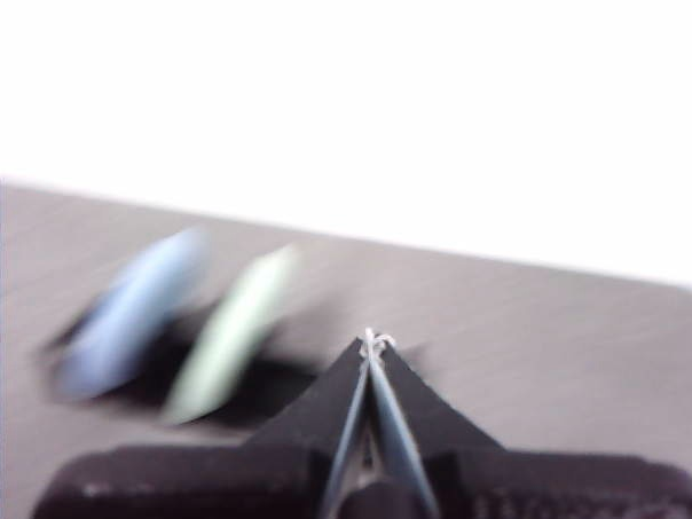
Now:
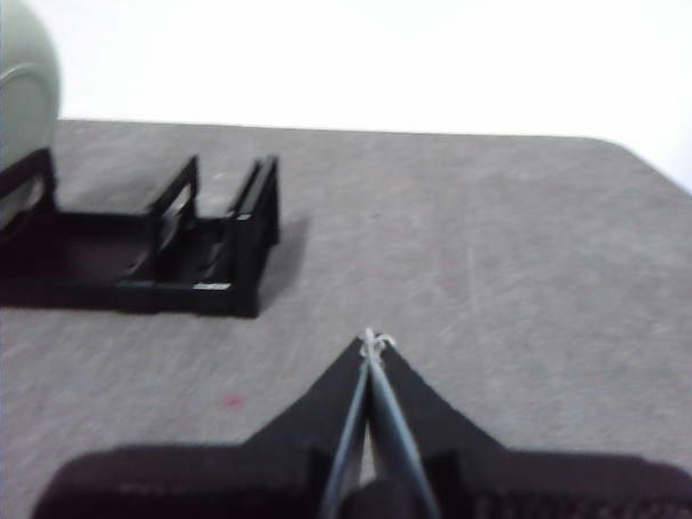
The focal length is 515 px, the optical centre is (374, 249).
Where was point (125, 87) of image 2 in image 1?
[322, 195]
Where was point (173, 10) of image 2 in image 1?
[366, 150]
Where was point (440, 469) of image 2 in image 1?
on the gripper
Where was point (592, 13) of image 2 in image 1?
out of view
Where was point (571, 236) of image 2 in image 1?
[655, 429]
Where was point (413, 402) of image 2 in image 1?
on the gripper
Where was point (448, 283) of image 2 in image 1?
hidden
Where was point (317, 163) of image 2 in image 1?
[460, 293]
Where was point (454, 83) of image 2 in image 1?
[592, 225]
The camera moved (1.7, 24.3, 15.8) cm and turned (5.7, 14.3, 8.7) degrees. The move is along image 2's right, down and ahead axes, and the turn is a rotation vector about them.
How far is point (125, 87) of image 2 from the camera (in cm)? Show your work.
Same point in image 1: (322, 195)
Lens distortion: small
Corrected for the turn = (322, 195) rotated by (-5.7, -14.3, -8.7) degrees = (183, 264)
Parallax in y = 264 - 87 = 177 px
Pixels from centre = 264 - 249 = 15 px
Depth = (focal length * move down - pixels from centre * move ahead) / parallax = (515 * 24.3 - 15 * 15.8) / 177 = (12514.5 - 237) / 177 = 12277.5 / 177 = 69.4 cm
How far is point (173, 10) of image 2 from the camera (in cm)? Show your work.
Same point in image 1: (366, 150)
Lens distortion: small
Corrected for the turn = (366, 150) rotated by (-5.7, -14.3, -8.7) degrees = (224, 212)
Parallax in y = 212 - 10 = 202 px
Pixels from centre = 212 - 249 = -37 px
Depth = (focal length * move down - pixels from centre * move ahead) / parallax = (515 * 24.3 - (-37) * 15.8) / 202 = (12514.5 - (-584.6)) / 202 = 13099.1 / 202 = 64.8 cm
